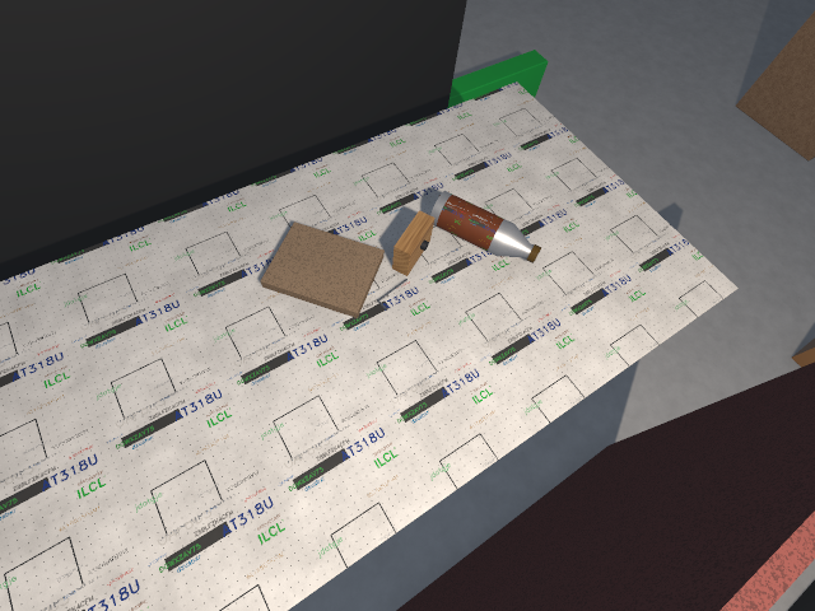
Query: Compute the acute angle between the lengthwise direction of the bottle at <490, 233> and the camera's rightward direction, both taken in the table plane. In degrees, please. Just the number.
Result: 29
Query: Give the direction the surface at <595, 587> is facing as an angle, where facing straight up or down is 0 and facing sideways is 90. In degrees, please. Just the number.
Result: 90
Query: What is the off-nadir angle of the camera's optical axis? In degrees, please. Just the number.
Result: 28
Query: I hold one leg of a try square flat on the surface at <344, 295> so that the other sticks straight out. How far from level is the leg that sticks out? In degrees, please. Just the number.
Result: 90
